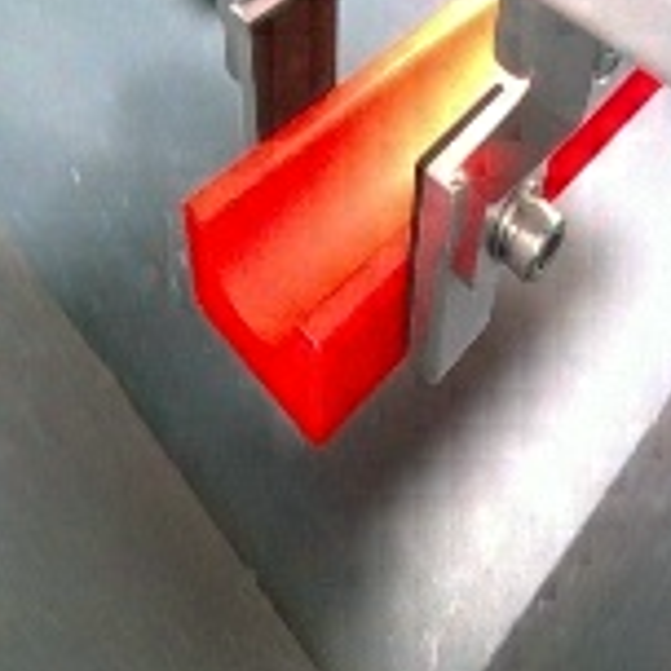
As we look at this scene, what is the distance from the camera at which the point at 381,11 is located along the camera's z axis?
296 mm

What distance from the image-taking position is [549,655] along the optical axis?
14.7 centimetres

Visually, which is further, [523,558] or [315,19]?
[523,558]

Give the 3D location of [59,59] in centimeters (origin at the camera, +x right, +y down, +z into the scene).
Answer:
(-10.6, -8.0, 26.8)

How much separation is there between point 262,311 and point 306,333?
0.042 feet

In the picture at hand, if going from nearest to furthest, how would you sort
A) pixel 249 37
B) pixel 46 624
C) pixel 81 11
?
pixel 46 624
pixel 249 37
pixel 81 11

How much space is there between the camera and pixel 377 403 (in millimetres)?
199

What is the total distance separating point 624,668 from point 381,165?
0.089 m

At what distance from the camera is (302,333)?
11.6cm

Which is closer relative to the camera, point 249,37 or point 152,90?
point 249,37

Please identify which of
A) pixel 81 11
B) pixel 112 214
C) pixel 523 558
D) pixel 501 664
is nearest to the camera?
pixel 501 664

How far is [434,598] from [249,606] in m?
0.049

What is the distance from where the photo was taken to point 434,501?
18.5 cm

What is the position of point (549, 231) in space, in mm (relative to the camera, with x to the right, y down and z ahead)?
(33, -12, 107)

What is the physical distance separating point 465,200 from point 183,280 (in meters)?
0.131

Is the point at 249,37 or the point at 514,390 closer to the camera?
the point at 249,37

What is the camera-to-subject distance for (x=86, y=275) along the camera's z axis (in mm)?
216

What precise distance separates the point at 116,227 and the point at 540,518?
0.149 meters

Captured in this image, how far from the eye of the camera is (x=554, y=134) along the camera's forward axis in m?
0.106

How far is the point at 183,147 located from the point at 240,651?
151 millimetres

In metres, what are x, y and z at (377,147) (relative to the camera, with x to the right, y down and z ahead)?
(0.009, -0.029, 0.143)

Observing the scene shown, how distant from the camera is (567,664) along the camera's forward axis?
0.466ft

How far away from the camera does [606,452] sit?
195 millimetres
